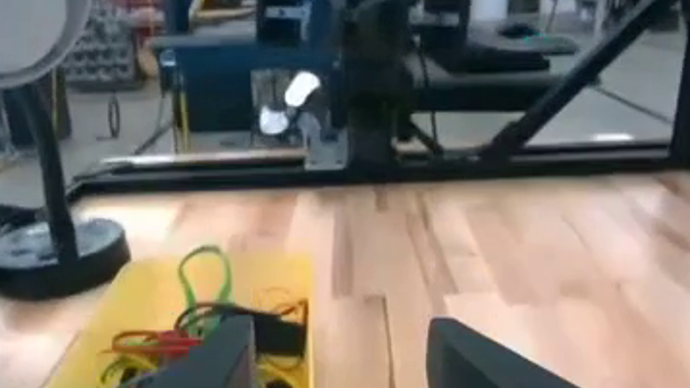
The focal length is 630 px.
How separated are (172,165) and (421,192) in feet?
0.805

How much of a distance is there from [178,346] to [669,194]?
1.302 feet

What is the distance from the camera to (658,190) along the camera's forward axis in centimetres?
51.7

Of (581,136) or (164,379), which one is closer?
(164,379)

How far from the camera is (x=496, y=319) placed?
36.3 centimetres

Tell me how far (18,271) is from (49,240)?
4.3 cm

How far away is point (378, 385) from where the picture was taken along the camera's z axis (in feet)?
1.030

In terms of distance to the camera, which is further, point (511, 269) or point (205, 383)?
point (511, 269)

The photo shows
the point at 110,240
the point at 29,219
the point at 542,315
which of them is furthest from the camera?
the point at 29,219

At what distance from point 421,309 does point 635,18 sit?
1.535ft

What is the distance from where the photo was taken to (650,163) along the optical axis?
600mm

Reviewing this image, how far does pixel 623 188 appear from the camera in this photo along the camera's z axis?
0.522m

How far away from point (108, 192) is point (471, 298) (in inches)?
14.58

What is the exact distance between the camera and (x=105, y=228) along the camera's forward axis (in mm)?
486

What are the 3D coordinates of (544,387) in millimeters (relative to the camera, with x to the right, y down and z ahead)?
(25, 24, 79)

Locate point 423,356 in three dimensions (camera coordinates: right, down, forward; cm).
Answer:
(4.1, 8.7, 33.5)

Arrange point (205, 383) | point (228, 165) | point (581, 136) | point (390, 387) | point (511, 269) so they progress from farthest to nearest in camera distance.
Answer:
1. point (581, 136)
2. point (228, 165)
3. point (511, 269)
4. point (390, 387)
5. point (205, 383)

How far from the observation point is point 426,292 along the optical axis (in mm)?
389

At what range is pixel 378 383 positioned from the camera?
316mm

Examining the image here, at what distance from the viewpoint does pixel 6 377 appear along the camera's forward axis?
347mm

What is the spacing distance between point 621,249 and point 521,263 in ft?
0.230

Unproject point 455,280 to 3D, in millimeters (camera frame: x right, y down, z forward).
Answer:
(69, 55, 401)

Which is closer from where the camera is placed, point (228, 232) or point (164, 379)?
point (164, 379)
